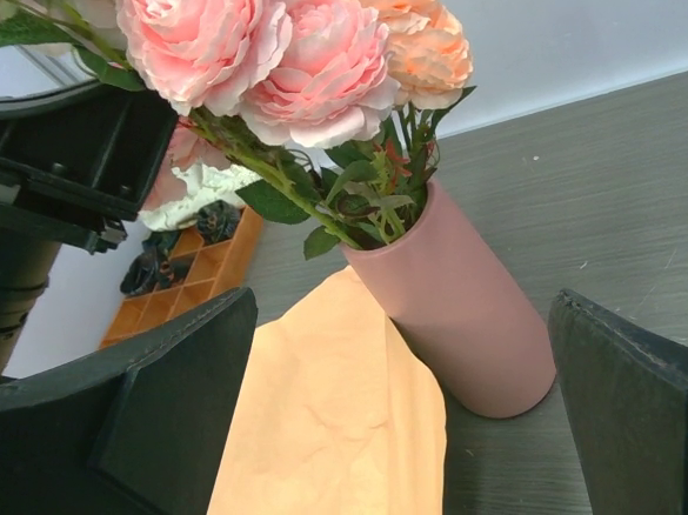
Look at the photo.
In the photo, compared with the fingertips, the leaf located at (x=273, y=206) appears higher.
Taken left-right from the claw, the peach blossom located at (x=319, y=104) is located 3.5 cm left.
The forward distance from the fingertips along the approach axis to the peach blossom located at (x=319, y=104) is 10.2 cm.
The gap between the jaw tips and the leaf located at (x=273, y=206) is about 19.4 cm.
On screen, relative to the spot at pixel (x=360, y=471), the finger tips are higher.
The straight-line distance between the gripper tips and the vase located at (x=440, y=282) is 23.0 cm.
